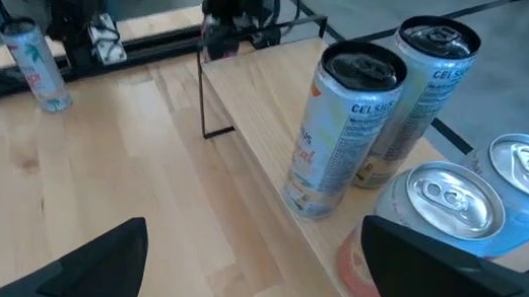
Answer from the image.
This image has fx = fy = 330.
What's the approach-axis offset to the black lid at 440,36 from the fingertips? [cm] 15.7 cm or so.
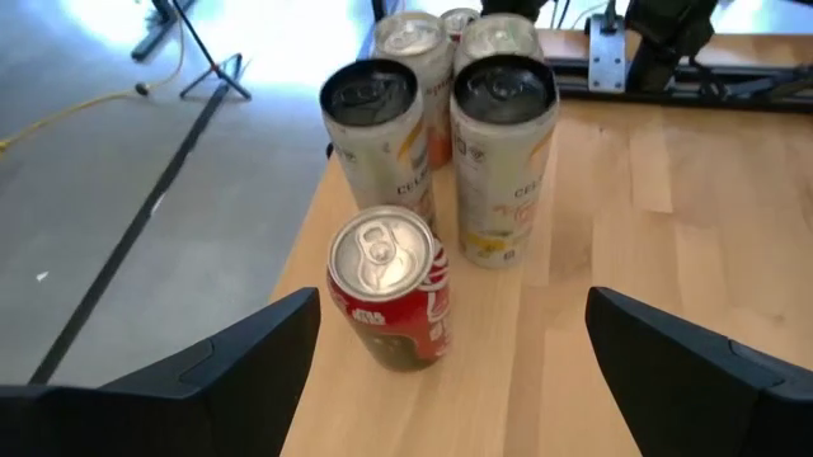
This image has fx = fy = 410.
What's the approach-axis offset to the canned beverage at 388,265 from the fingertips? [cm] 8.7 cm or so.
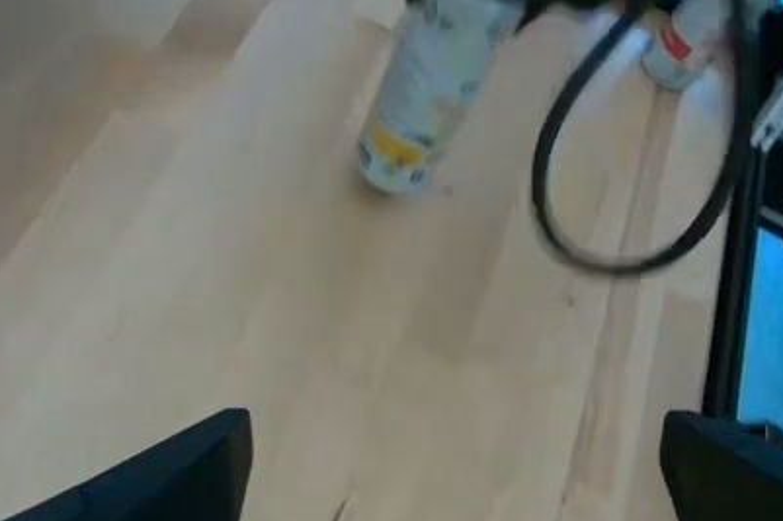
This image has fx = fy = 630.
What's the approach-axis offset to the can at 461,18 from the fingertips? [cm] 26.4 cm or so.
